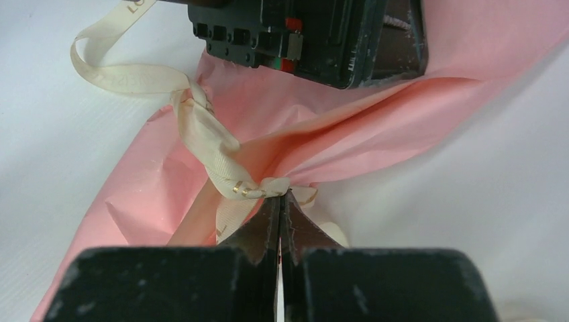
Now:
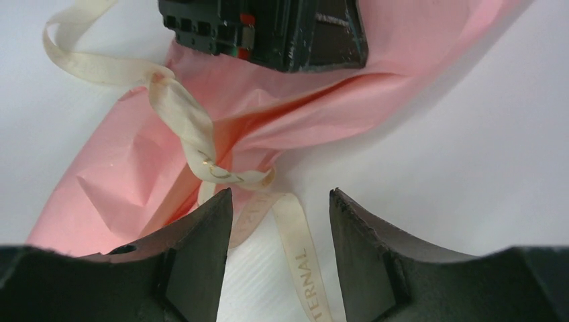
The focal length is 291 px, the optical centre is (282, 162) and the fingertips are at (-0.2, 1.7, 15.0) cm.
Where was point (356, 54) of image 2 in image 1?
[416, 62]
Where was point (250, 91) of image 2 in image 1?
[288, 107]
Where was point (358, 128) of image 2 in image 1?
[416, 149]
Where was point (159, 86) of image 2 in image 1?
[185, 108]
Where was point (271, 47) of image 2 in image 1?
[324, 58]
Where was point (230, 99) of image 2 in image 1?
[266, 116]
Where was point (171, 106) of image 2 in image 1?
[195, 131]
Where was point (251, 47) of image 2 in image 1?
[297, 57]
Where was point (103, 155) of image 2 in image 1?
[132, 179]
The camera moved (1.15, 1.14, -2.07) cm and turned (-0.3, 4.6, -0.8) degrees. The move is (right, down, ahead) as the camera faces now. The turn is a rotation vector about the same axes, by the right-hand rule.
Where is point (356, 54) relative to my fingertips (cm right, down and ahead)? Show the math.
Same point in image 1: (416, 62)
Lens distortion: small
Corrected for the turn = (416, 62) rotated by (0.3, -4.6, 0.8) degrees = (390, 65)
Shift in x = 390 − 356 = 34 px
Pixels from centre = 390 − 282 = 108 px
Depth = (focal length × move right − pixels from centre × move ahead) ÷ shift = (291 × 1.15 − 108 × (-2.07)) ÷ 34 = (334.65 − (-223.56)) ÷ 34 = 558.21 ÷ 34 = 16.4 cm
Right of the camera = (x − centre x) × depth ÷ focal length = (356 − 282) × 16.4 ÷ 291 = 4.2 cm
Down from the camera = (y − centre y) × depth ÷ focal length = (54 − 162) × 16.4 ÷ 291 = -6.1 cm
From the fingertips = (right, down, depth) − fingertips = (4.2, -6.1, 16.4) − (-0.2, 1.7, 15.0) = (4.4, -7.8, 1.4) cm
Between the fingers? no
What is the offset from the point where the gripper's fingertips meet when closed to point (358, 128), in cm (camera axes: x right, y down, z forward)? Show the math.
Same point in image 1: (416, 149)
Lens distortion: small
Corrected for the turn = (416, 149) rotated by (0.3, -4.6, 0.8) degrees = (389, 150)
Shift in x = 389 − 358 = 31 px
Pixels from centre = 389 − 282 = 107 px
Depth = (focal length × move right − pixels from centre × move ahead) ÷ shift = (291 × 1.15 − 107 × (-2.07)) ÷ 31 = (334.65 − (-221.49)) ÷ 31 = 556.14 ÷ 31 = 17.9 cm
Right of the camera = (x − centre x) × depth ÷ focal length = (358 − 282) × 17.9 ÷ 291 = 4.7 cm
Down from the camera = (y − centre y) × depth ÷ focal length = (128 − 162) × 17.9 ÷ 291 = -2.1 cm
From the fingertips = (right, down, depth) − fingertips = (4.7, -2.1, 17.9) − (-0.2, 1.7, 15.0) = (4.9, -3.8, 2.9) cm
Between the fingers? no
